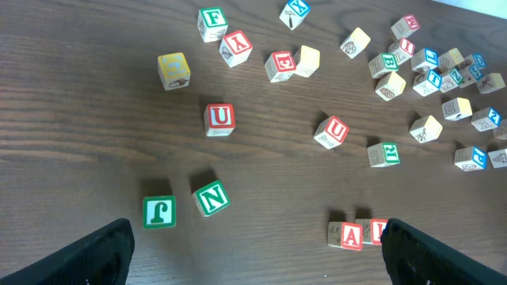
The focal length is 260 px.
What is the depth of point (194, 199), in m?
0.289
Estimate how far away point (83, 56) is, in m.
0.298
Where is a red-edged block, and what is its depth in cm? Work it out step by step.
Position in the image: (219, 114)
Edge pixels: (219, 104), (219, 135)
Size in the image = 135 - 104 = 31 px
True size ~ 3.7 cm
Depth = focal length * true size / size in the image = 260 * 3.7 / 31 = 31.0 cm
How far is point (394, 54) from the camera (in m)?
0.453
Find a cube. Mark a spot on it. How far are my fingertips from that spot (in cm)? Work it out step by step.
Where the fingertips would meet: pixel (252, 234), depth ~ 9.5 cm
Cube: pixel (210, 197), depth ~ 27.0 cm
Ahead = object depth - fingertip depth = 27.0 - 9.5 = 17.5 cm
Right of the fingertips ~ -4.6 cm
Down from the fingertips ~ 2.3 cm
Total distance = sqrt(ahead**2 + right**2 + down**2) = sqrt(17.5**2 + (-4.6)**2 + 2.3**2) = 18.2 cm
